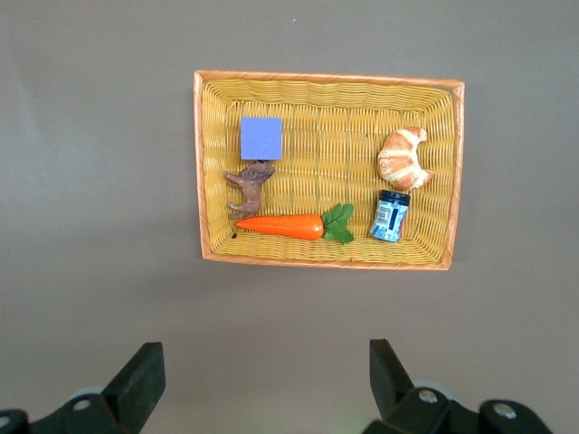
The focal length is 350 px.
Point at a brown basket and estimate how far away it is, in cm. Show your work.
Position in the image: (338, 117)
Edges: (196, 166), (460, 175)
Apparent size = √((460 - 196)² + (175 - 166)²) = 264 px
Real size ≈ 39.2 cm
Distance from the camera = focal length × real size / apparent size = 350 × 39.2 / 264 = 52.0 cm
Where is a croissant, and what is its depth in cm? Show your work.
Position in the image: (399, 167)
Edges: (398, 129), (409, 189)
Apparent size = √((409 - 398)² + (189 - 129)²) = 61 px
Real size ≈ 9.3 cm
Distance from the camera = focal length × real size / apparent size = 350 × 9.3 / 61 = 53.4 cm
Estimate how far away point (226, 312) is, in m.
0.628
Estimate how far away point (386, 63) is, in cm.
55.2
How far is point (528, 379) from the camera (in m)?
0.643
